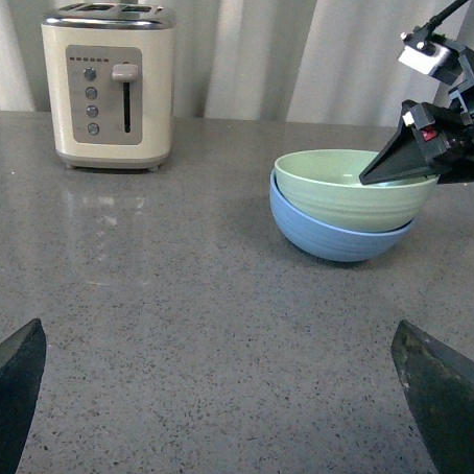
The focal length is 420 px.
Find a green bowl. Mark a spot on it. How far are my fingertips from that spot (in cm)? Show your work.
Where the fingertips would meet: pixel (212, 335), depth ≈ 10.2 cm
Green bowl: pixel (354, 207), depth ≈ 34.2 cm
Forward = object depth - fingertip depth = 34.2 - 10.2 = 24.0 cm
Right of the fingertips ≈ 13.8 cm
Down from the fingertips ≈ -5.4 cm
Total distance = √(forward² + right² + down²) = √(24.0² + 13.8² + (-5.4)²) = 28.2 cm
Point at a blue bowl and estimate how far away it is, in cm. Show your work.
Location: (328, 241)
Opposite edges: (270, 204), (390, 247)
Size in the image = √((390 - 270)² + (247 - 204)²) = 127 px
Actual size ≈ 11.2 cm
Depth = focal length × actual size / size in the image = 420 × 11.2 / 127 = 37.0 cm
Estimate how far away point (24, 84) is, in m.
0.75
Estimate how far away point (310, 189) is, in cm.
34.9
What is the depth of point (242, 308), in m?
0.33
